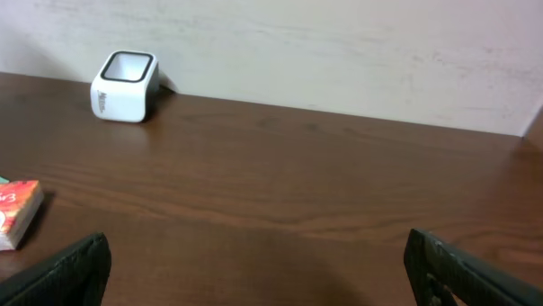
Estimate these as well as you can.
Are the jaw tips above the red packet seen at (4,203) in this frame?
no
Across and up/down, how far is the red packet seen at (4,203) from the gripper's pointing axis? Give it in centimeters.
23.1 centimeters to the left; 8.6 centimeters down
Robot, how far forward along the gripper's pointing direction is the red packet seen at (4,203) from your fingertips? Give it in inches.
5.9 inches
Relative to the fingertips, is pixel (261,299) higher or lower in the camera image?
lower
